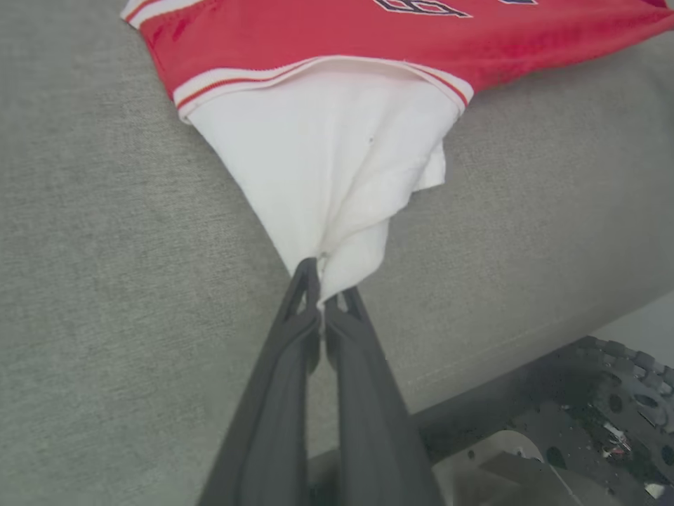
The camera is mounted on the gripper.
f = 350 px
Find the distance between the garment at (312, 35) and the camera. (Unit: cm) 19.9 cm
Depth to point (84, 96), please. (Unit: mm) 176 mm
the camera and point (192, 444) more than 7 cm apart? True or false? true
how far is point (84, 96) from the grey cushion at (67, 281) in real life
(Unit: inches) 3.9 in
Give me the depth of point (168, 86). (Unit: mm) 182 mm
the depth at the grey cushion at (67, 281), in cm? 15.4 cm
